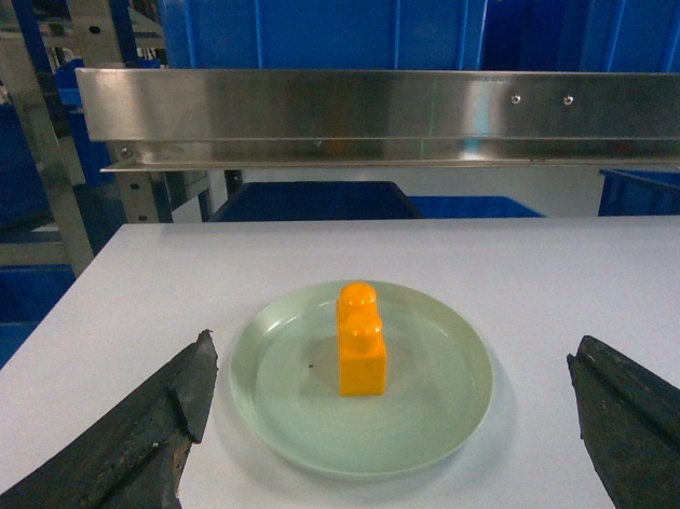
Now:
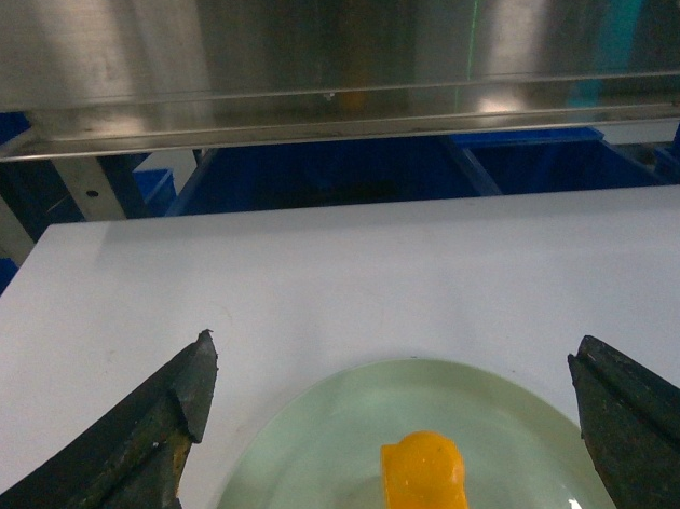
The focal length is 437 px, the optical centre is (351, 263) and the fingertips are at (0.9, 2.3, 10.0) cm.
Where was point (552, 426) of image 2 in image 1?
[443, 315]
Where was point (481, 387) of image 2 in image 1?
[402, 296]
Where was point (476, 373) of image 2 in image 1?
[399, 288]
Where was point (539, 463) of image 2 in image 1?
[434, 335]
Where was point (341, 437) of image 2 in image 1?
[317, 317]
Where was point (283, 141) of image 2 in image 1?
[289, 168]
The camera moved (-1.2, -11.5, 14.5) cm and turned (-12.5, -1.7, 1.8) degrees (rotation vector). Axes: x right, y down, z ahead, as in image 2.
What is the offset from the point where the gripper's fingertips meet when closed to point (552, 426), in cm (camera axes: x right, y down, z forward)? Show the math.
Match in image 1: (443, 315)
Lens distortion: small
Corrected for the turn = (443, 315) rotated by (12.5, 1.7, -1.8) degrees = (457, 216)
Shift in y = 216 - 426 = -210 px
Pixels from centre = 216 - 263 = -47 px
Depth = (focal length × move down - pixels from centre × move ahead) / shift = (437 × (-11.5) - (-47) × 14.5) / (-210) = (-5025.5 - (-681.5)) / (-210) = -4344 / (-210) = 20.7 cm
Right of the camera = (x - centre x) × depth / focal length = (552 - 351) × 20.7 / 437 = 9.5 cm
Down from the camera = (y - centre y) × depth / focal length = (426 - 263) × 20.7 / 437 = 7.7 cm
Offset = (right, down, depth) - fingertips = (9.5, 7.7, 20.7) - (0.9, 2.3, 10.0) = (8.6, 5.4, 10.7) cm
If I closed now, would that point be between the fingertips? no
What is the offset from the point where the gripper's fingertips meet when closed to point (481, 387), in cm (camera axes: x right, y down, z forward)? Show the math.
Match in image 1: (402, 296)
Lens distortion: small
Corrected for the turn = (402, 296) rotated by (12.5, 1.7, -1.8) degrees = (415, 198)
Shift in y = 198 - 387 = -189 px
Pixels from centre = 198 - 263 = -65 px
Depth = (focal length × move down - pixels from centre × move ahead) / shift = (437 × (-11.5) - (-65) × 14.5) / (-189) = (-5025.5 - (-942.5)) / (-189) = -4083 / (-189) = 21.6 cm
Right of the camera = (x - centre x) × depth / focal length = (481 - 351) × 21.6 / 437 = 6.4 cm
Down from the camera = (y - centre y) × depth / focal length = (387 - 263) × 21.6 / 437 = 6.1 cm
Offset = (right, down, depth) - fingertips = (6.4, 6.1, 21.6) - (0.9, 2.3, 10.0) = (5.5, 3.8, 11.6) cm
If I closed now, would that point be between the fingertips? no
